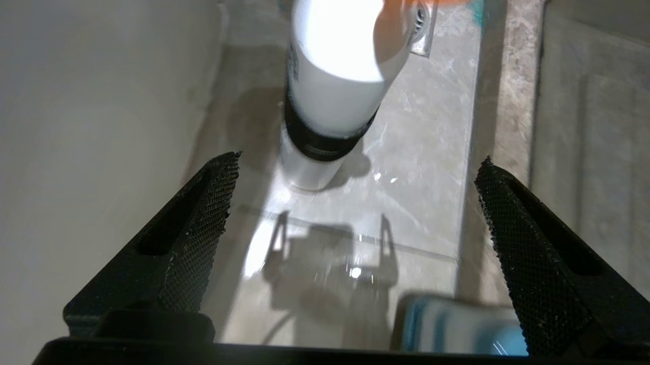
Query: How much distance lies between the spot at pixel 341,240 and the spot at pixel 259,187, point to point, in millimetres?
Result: 104 mm
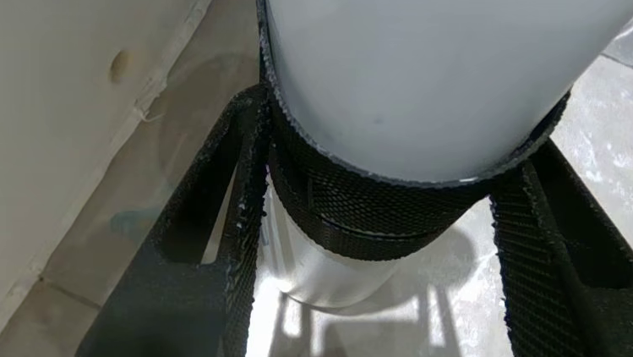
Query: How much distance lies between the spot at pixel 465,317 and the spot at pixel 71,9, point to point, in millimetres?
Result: 218 mm
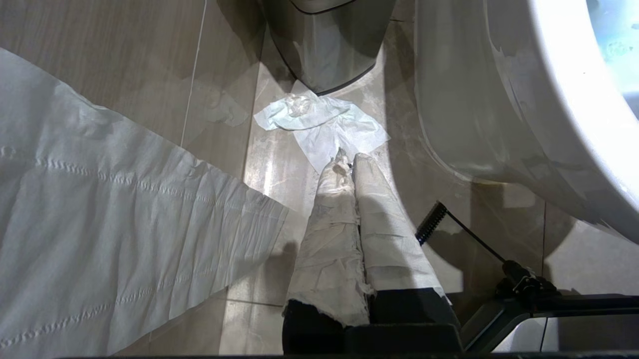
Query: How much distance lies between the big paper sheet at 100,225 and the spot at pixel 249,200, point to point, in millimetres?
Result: 208 mm
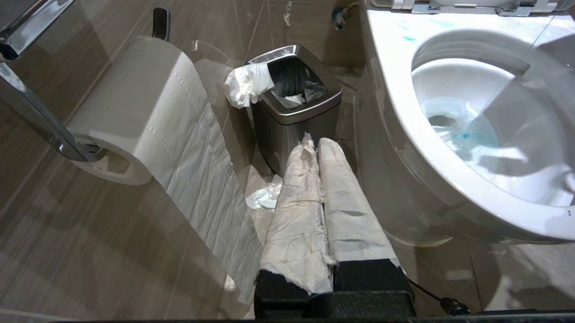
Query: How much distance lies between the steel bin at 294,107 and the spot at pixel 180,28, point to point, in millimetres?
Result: 282 mm
